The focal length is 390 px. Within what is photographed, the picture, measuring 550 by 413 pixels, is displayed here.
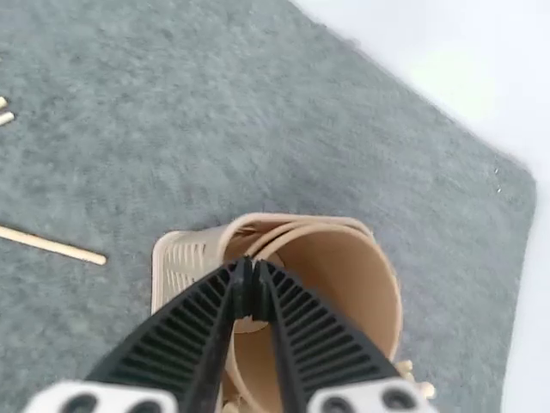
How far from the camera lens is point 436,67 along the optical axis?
1.321 feet

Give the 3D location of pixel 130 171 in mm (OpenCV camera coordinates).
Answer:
(-111, -25, 281)

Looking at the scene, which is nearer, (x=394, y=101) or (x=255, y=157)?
(x=255, y=157)

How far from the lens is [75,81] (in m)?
0.27

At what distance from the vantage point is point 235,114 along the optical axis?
32.4 cm

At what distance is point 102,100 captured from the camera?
278 millimetres

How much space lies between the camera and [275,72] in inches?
13.59

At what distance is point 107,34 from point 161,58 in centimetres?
3.9

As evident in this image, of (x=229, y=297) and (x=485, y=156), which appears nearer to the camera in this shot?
(x=229, y=297)

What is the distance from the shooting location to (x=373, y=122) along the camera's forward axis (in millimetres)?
390

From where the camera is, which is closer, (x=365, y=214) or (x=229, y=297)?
(x=229, y=297)

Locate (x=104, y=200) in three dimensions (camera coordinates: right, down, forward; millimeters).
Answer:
(-125, -5, 272)

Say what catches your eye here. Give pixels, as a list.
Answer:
- perforated tan basket (182,263)

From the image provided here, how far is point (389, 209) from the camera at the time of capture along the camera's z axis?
1.269ft

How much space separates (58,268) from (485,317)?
420 millimetres

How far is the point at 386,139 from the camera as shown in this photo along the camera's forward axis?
395mm

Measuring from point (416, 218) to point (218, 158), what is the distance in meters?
0.22

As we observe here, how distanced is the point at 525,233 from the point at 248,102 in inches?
15.06
